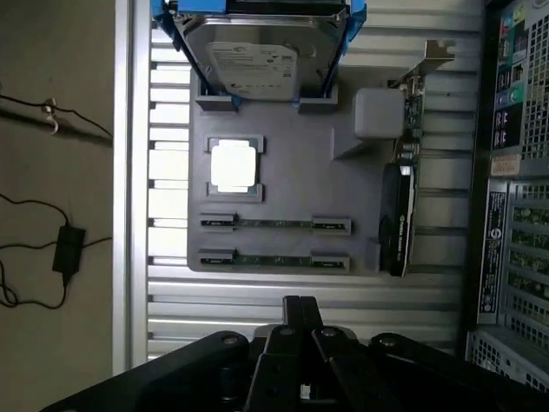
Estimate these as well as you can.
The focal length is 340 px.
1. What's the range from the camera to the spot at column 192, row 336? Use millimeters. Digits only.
355
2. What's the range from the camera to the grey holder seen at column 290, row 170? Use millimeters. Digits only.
339
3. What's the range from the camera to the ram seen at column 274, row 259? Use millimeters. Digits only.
342
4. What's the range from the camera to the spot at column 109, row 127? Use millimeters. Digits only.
1191
